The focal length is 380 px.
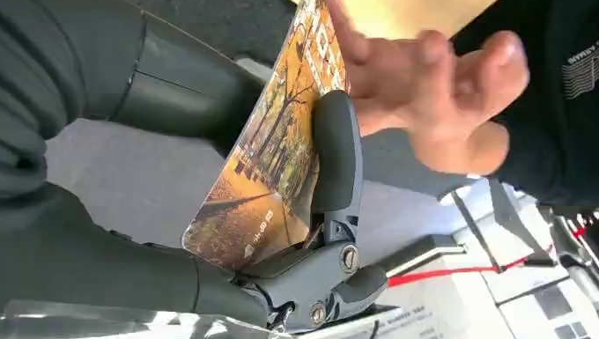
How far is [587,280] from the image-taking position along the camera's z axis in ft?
5.12

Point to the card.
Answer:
(275, 156)

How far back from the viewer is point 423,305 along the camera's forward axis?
5167 mm

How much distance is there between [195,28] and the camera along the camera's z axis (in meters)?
1.33

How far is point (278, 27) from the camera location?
1450 millimetres

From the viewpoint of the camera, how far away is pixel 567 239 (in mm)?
1670

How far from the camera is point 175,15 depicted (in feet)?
4.16
